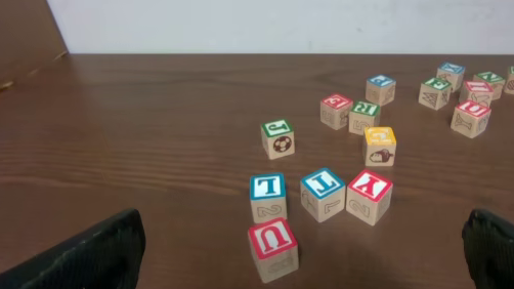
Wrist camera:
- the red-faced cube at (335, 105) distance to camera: 0.404 metres.
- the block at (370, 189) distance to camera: 0.287 metres.
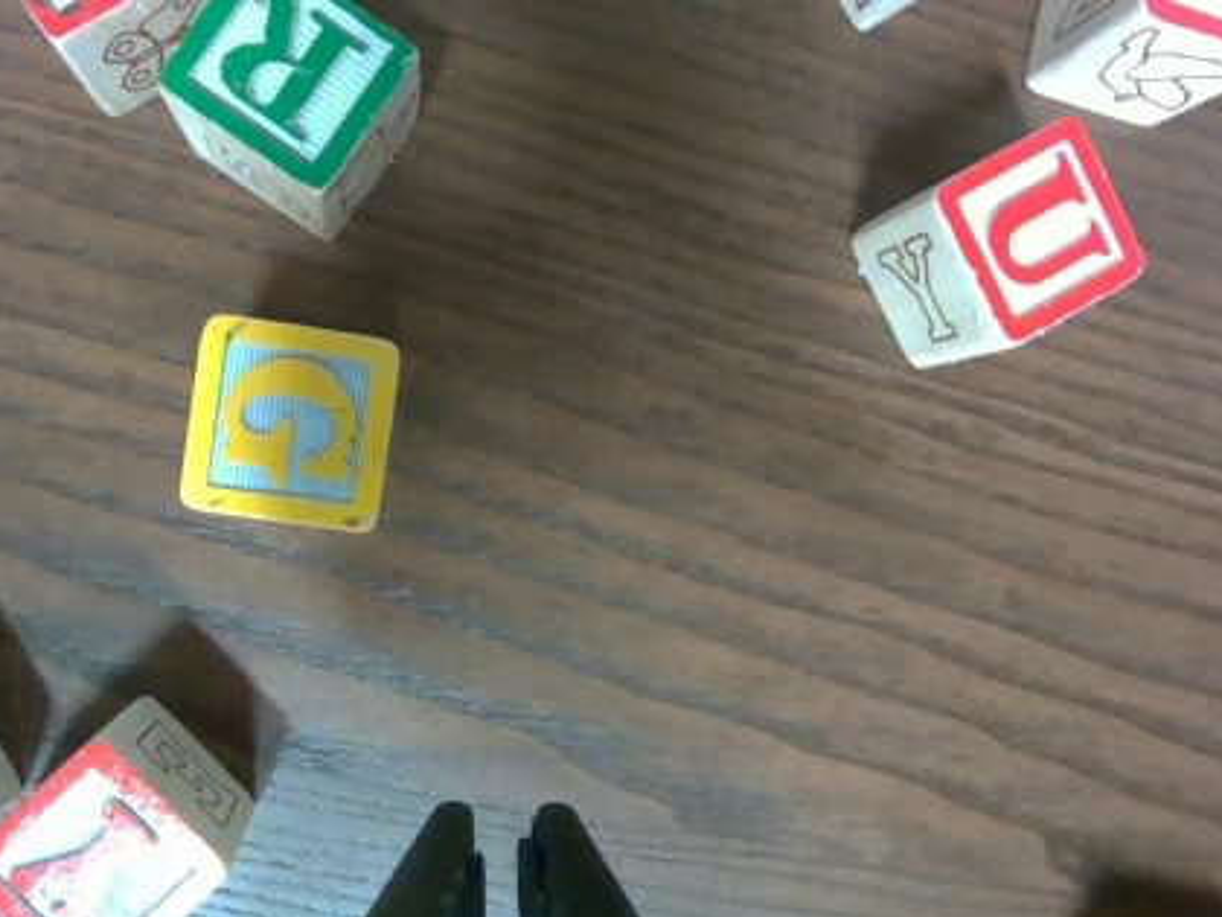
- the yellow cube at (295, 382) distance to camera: 0.144 metres.
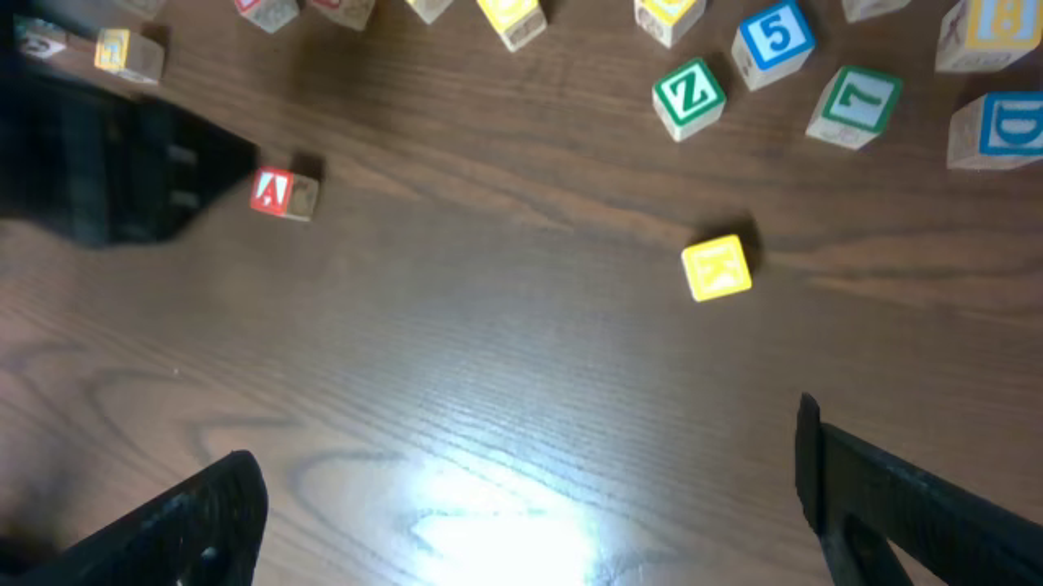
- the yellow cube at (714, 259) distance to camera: 0.288 metres.
